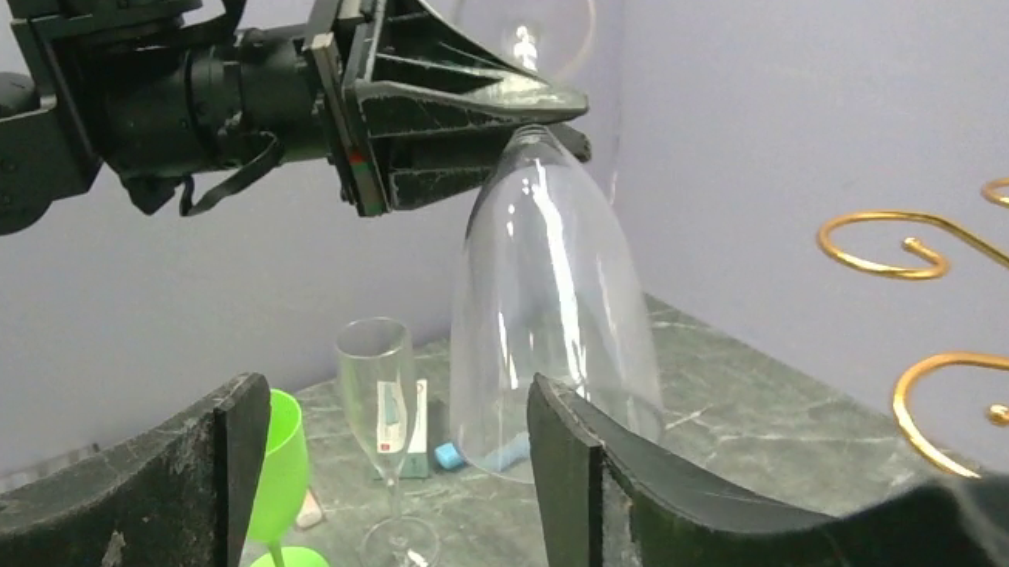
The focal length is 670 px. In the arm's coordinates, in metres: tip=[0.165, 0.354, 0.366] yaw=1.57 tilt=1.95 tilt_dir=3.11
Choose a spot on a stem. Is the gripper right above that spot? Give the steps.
Stem: at (277, 549)
Spot straight below the gripper: below the picture
Offset right in the picture ~ -0.125 m
Offset up in the picture ~ 0.245 m
Picture right, in the arm's axes = (cos(yaw), sin(yaw)) = (cos(1.57), sin(1.57)) = (0.001, 1.000)
Picture up, in the arm's axes = (-sin(yaw), cos(yaw)) = (-1.000, 0.001)
Move = offset right * picture right + offset up * picture up = -0.125 * (0.001, 1.000) + 0.245 * (-1.000, 0.001) = (-0.245, -0.125) m
Goal = tip + move = (0.165, 0.354) + (-0.245, -0.125) = (-0.080, 0.229) m
Distance to move = sqrt((-0.245)**2 + (-0.125)**2) = 0.275 m
Lined up (within 0.02 m)? 0.275 >= 0.02, so no
